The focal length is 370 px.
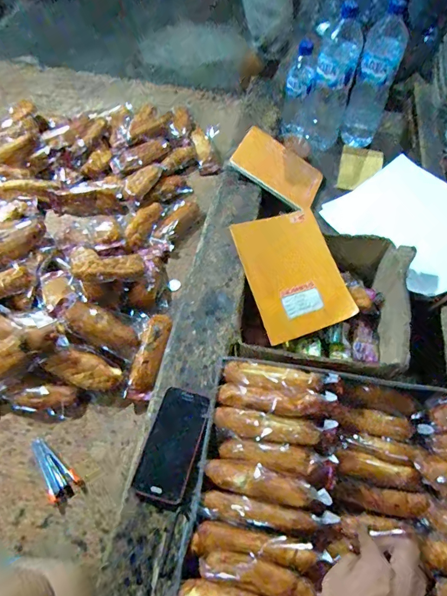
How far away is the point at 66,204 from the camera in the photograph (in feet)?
2.81

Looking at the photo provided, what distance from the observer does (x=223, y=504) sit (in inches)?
17.36

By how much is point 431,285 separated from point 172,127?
2.405 feet

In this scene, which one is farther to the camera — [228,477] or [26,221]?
[26,221]

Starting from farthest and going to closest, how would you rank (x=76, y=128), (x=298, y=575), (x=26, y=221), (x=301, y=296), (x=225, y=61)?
(x=225, y=61)
(x=76, y=128)
(x=26, y=221)
(x=301, y=296)
(x=298, y=575)

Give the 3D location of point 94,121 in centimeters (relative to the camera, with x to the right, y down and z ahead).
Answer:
(-32.4, -44.7, 92.8)

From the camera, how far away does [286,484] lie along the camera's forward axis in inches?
17.05

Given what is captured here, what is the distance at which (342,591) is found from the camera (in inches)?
13.75

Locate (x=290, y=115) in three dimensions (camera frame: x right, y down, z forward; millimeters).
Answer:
(183, -490, 960)

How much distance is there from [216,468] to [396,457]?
22.4 cm

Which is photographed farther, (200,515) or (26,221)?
(26,221)

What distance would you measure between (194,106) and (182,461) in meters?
0.99

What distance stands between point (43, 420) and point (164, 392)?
0.700ft

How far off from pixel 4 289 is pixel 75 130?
0.47 meters

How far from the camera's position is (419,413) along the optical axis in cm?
45.4

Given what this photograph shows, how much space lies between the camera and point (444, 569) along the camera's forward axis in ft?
1.19

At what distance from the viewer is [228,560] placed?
0.42 meters

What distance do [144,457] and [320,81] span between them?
35.40 inches

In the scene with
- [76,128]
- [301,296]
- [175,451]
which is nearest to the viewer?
[175,451]

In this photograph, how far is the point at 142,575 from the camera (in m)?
0.47

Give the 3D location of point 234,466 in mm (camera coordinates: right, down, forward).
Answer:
(14, 205, 454)

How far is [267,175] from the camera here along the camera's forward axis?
0.88m
